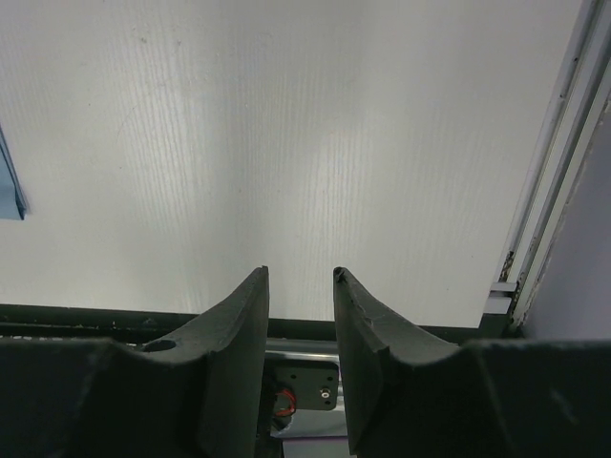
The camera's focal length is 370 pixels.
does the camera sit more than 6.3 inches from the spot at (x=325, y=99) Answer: yes
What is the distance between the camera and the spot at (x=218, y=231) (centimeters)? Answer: 33.6 centimeters
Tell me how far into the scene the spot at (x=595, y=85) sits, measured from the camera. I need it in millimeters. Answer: 292 millimeters
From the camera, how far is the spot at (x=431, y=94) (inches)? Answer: 10.8 inches
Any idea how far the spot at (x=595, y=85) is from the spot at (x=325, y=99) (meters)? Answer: 0.216 meters
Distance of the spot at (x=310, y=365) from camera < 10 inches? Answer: no
